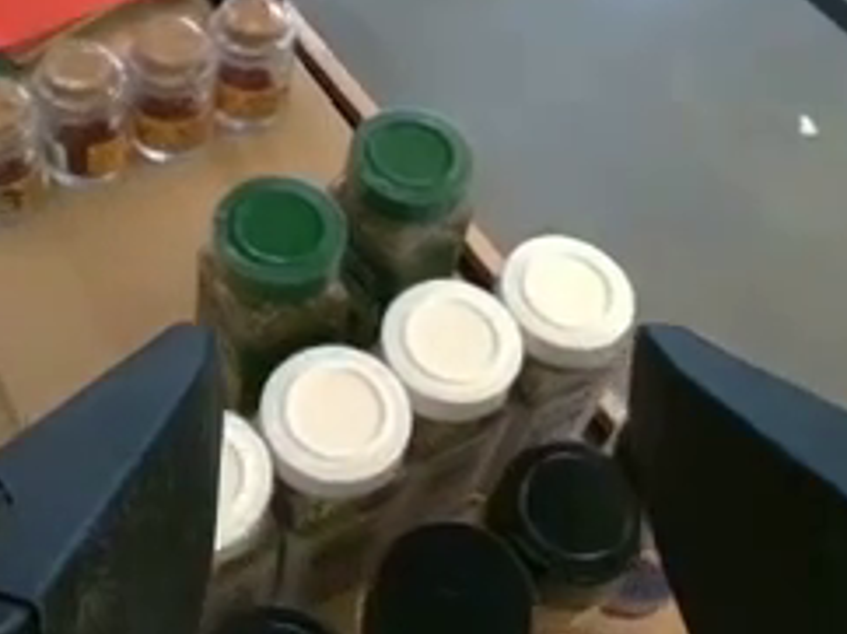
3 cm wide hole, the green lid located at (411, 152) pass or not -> No.
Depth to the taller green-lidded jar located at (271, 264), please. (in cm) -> About 36.5 cm.
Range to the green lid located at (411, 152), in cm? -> About 40.1 cm.
